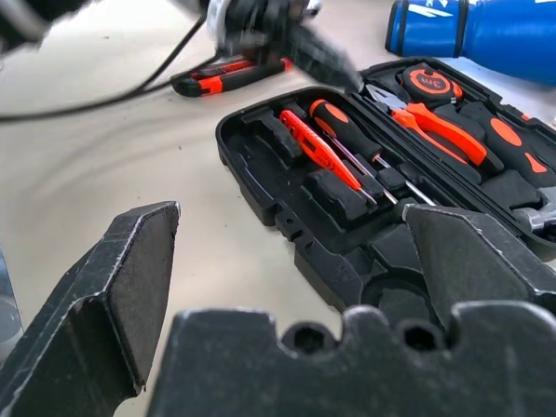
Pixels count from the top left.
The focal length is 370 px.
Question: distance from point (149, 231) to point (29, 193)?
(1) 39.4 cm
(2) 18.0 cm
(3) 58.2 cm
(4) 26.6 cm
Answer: 4

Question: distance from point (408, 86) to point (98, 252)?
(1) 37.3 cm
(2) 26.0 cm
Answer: 1

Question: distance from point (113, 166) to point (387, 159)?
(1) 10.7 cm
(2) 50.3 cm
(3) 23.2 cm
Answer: 3

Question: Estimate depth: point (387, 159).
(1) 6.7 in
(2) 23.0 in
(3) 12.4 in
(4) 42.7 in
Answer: 3

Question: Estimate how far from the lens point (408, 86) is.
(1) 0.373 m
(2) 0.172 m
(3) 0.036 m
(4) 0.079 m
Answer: 1

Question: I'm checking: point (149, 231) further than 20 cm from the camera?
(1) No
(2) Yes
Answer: 1

